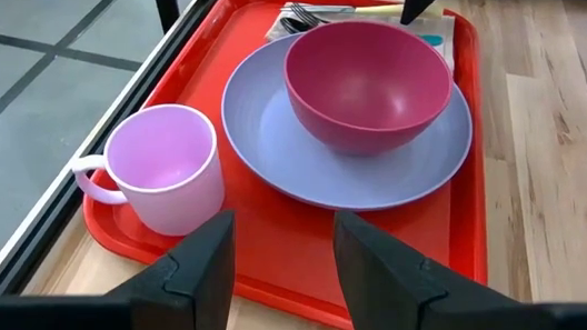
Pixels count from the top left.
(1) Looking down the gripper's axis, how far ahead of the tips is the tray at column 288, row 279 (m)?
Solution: 0.154 m
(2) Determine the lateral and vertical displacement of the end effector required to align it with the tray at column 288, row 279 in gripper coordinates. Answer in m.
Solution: right: 0.016 m; down: 0.136 m
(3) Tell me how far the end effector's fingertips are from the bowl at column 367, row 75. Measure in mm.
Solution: 318 mm
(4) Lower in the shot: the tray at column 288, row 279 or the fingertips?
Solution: the tray at column 288, row 279
